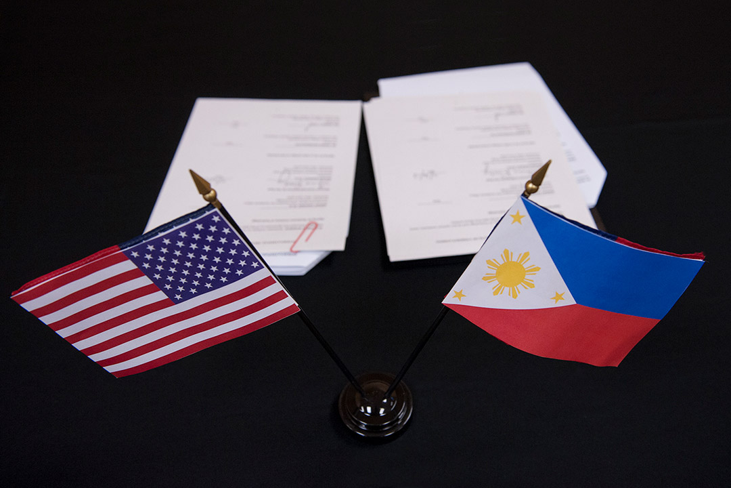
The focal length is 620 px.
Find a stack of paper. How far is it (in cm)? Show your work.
Location: (465, 160)
Opposite edges: (375, 169), (590, 149)
Apparent size = √((590 − 375)² + (169 − 149)²) = 216 px
Real size ≈ 24.5 cm
Distance = focal length × real size / apparent size = 620 × 24.5 / 216 = 70.3 cm
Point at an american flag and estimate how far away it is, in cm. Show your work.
Location: (161, 295)
Opposite edges: (25, 308), (273, 277)
Apparent size = √((273 − 25)² + (308 − 277)²) = 250 px
Real size ≈ 17.4 cm
Distance = focal length × real size / apparent size = 620 × 17.4 / 250 = 43.2 cm
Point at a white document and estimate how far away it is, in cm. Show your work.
Location: (510, 83)
Opposite edges: (384, 78), (606, 173)
Apparent size = √((606 − 384)² + (173 − 78)²) = 241 px
Real size ≈ 31.7 cm
Distance = focal length × real size / apparent size = 620 × 31.7 / 241 = 81.6 cm
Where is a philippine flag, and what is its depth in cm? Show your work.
Location: (567, 287)
Opposite edges: (457, 280), (679, 295)
Apparent size = √((679 − 457)² + (295 − 280)²) = 223 px
Real size ≈ 15.1 cm
Distance = focal length × real size / apparent size = 620 × 15.1 / 223 = 42.0 cm
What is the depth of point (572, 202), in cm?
65.7
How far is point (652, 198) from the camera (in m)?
0.674
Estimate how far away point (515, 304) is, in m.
0.436
